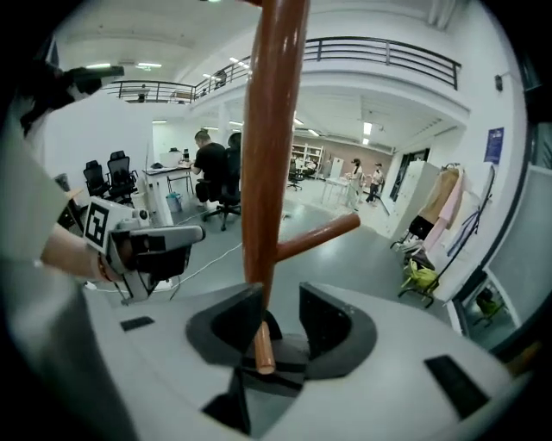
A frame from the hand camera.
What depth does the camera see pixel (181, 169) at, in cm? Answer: 153.5 cm
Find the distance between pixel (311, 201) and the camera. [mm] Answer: 4011 mm
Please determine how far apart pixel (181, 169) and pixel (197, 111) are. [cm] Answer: 459.4 cm
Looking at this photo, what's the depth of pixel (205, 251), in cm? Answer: 142.0 cm
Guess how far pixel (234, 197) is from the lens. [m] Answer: 1.626 m
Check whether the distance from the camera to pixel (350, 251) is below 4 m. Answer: yes
